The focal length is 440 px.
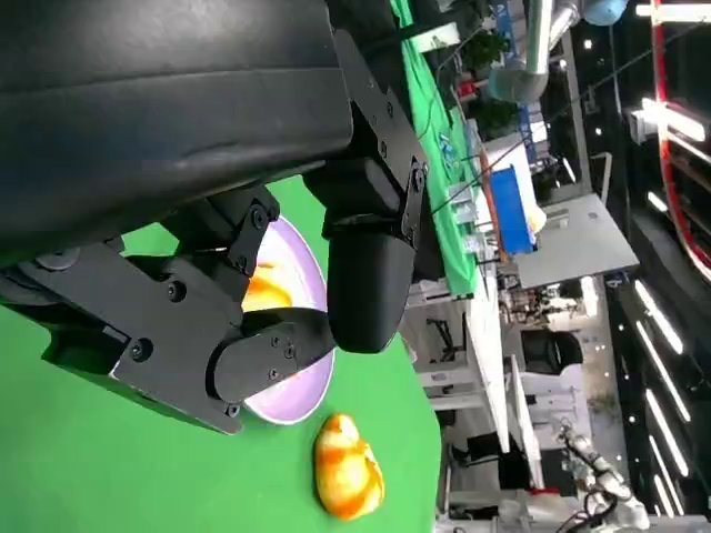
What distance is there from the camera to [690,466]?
12.798 ft

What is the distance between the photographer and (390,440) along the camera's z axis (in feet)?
2.059

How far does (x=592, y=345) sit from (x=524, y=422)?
216.0cm

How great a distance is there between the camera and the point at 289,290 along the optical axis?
1.471ft

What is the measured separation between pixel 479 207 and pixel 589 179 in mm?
4059

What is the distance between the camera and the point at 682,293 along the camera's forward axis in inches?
157.25

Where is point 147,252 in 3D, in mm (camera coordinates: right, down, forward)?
(-146, -11, 297)

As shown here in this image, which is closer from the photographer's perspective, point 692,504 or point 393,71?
point 393,71

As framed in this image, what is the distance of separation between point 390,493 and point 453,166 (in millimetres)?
921

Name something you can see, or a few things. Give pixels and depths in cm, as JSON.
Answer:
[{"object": "loose bun", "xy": [346, 468], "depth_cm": 42.7}, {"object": "plate", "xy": [293, 394], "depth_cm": 40.6}]

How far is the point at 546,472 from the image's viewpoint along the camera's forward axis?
280.5 centimetres

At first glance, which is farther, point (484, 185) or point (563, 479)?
point (563, 479)

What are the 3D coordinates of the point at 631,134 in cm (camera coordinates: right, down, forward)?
(273.7, -135.8, 439.0)

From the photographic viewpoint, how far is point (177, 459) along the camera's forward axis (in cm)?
28.5

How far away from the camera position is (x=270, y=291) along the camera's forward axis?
0.412 metres

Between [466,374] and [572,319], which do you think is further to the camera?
[572,319]

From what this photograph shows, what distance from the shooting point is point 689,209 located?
4.160 metres

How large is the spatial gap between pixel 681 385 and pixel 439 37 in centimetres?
444.9
